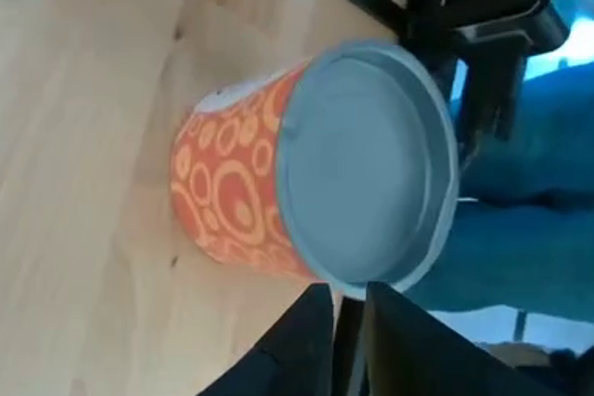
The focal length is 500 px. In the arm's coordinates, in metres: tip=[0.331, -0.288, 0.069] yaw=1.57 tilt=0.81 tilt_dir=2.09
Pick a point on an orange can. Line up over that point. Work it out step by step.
Orange can: pixel (307, 165)
Going straight down, the gripper lands at: (189, 282)
Offset right in the picture ≈ -0.001 m
Offset up in the picture ≈ 0.031 m
Picture right, in the arm's axes = (cos(yaw), sin(yaw)) = (cos(1.57), sin(1.57)) = (0.001, 1.000)
Picture up, in the arm's axes = (-sin(yaw), cos(yaw)) = (-1.000, 0.001)
Move = offset right × picture right + offset up × picture up = -0.001 × (0.001, 1.000) + 0.031 × (-1.000, 0.001) = (-0.031, -0.001) m
New position = tip + move = (0.331, -0.288) + (-0.031, -0.001) = (0.300, -0.289) m
Length of the move = √((-0.031)² + (-0.001)²) = 0.031 m
Already lined up (within 0.02 m)? 0.031 ≥ 0.02, so no
